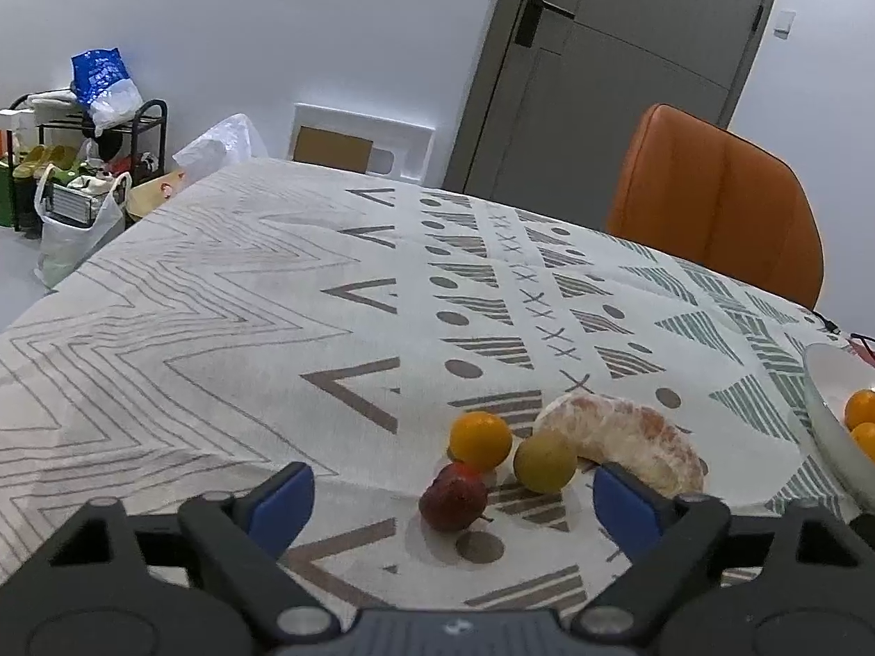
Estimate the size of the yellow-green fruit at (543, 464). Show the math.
Actual span ≈ 2.5 cm
Edges: (531, 490), (559, 434)
Apparent span = √((559 − 531)² + (490 − 434)²) = 63 px
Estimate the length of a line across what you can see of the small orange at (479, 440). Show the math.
Actual span ≈ 2.6 cm
Edges: (452, 424), (507, 457)
Apparent span = √((507 − 452)² + (457 − 424)²) = 64 px
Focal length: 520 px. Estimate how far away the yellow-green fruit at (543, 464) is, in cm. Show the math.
Distance = focal length × actual span / apparent span = 520 × 2.5 / 63 = 20.6 cm
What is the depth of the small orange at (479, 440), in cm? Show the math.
Distance = focal length × actual span / apparent span = 520 × 2.6 / 64 = 21.1 cm
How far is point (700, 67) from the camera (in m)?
1.421
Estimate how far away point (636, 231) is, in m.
0.678
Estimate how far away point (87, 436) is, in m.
0.161
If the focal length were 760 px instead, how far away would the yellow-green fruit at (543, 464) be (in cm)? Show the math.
Distance = focal length × actual span / apparent span = 760 × 2.5 / 63 = 30.2 cm
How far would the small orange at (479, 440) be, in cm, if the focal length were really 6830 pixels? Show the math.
Distance = focal length × actual span / apparent span = 6830 × 2.6 / 64 = 277.5 cm
